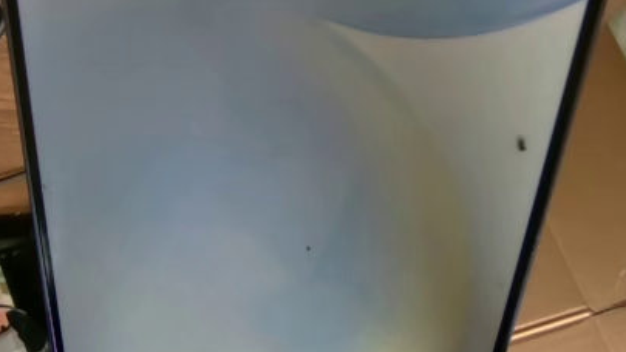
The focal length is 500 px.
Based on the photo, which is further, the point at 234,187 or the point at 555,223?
the point at 555,223

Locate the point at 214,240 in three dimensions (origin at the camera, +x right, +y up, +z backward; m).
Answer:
(-0.016, -0.010, -0.078)

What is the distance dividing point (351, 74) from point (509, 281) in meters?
0.042

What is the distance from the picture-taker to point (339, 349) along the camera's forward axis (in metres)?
0.085

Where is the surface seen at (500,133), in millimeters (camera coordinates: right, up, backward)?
(27, 6, -75)

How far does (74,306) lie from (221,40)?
0.049 metres

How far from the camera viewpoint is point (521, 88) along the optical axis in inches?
2.89

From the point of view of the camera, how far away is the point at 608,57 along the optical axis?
86.9cm

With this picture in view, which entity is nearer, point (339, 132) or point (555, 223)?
point (339, 132)

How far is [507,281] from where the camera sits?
8.2cm

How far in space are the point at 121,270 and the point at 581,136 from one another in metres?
0.933

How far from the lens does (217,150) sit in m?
0.074

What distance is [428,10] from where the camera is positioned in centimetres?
6.9

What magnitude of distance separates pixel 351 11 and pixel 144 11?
0.028m

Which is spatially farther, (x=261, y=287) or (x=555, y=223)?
(x=555, y=223)

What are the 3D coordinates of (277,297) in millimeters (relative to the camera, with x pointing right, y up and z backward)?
(-6, -20, -81)

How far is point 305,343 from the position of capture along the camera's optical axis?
84 millimetres

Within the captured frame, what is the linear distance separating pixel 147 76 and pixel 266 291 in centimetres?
3.8

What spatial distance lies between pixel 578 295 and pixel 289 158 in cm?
93.1

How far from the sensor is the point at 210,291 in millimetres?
80

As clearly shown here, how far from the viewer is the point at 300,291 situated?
0.081m
